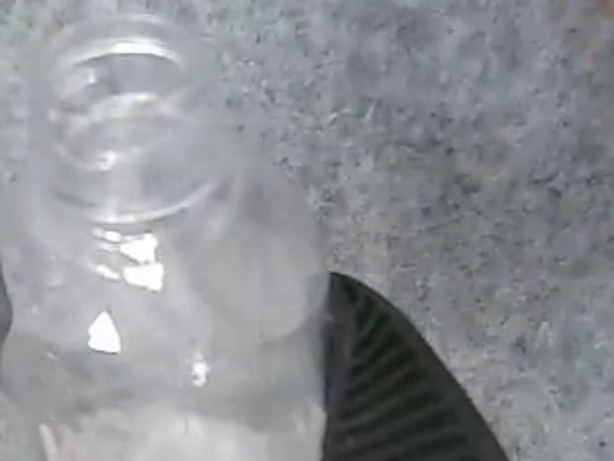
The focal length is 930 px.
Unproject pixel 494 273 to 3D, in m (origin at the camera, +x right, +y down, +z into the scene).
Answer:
(0.036, 0.008, 0.192)

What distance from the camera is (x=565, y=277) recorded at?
19.5 centimetres

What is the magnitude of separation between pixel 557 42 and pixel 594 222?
1.45 inches

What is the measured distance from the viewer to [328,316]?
0.130 meters

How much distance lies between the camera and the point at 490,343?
0.647ft

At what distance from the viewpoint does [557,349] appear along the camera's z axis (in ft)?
0.658

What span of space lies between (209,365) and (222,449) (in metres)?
0.013

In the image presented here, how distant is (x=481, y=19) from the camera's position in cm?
17.4

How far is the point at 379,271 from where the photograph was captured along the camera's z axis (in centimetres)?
18.8

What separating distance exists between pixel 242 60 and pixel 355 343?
0.068m

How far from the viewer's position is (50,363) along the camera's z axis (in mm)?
123

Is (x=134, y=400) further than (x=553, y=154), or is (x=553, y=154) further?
(x=553, y=154)

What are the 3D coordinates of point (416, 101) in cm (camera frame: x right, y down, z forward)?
(2.0, -2.4, 17.7)

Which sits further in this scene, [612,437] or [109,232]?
[612,437]

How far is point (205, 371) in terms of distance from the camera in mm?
126

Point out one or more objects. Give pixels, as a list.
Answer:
- open-necked bottle (132,144)

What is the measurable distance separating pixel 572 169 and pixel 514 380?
0.147 ft
